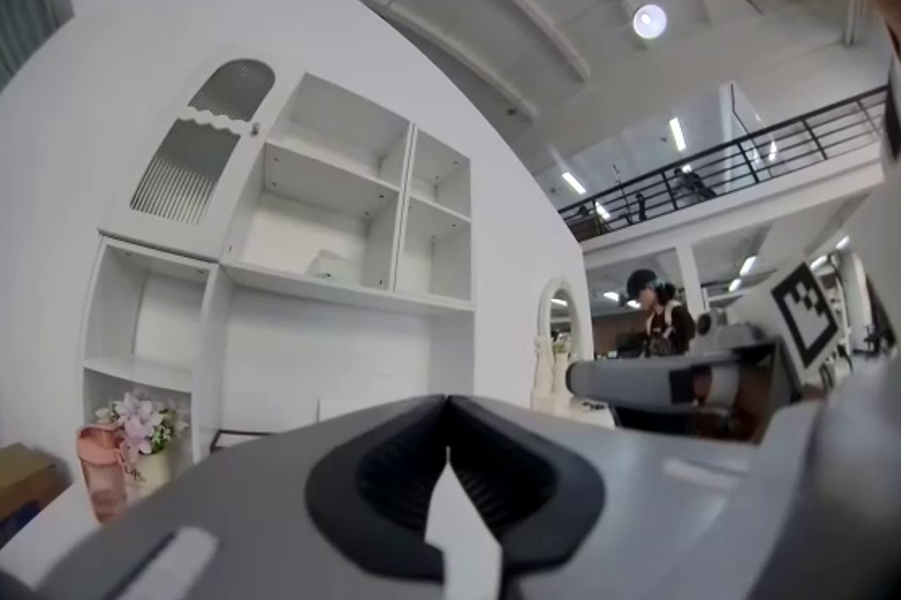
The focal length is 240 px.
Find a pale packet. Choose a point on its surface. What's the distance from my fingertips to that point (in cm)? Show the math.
Where the fingertips would meet: at (455, 385), depth: about 11.0 cm
Pale packet: at (325, 266), depth: about 57.7 cm
Ahead = object depth - fingertip depth = 57.7 - 11.0 = 46.7 cm
Right of the fingertips: about -28.9 cm
Down from the fingertips: about -7.1 cm
Distance = sqrt(ahead^2 + right^2 + down^2) = sqrt(46.7^2 + (-28.9)^2 + (-7.1)^2) = 55.4 cm
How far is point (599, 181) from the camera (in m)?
5.029
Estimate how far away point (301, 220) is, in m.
0.732
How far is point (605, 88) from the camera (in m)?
3.408
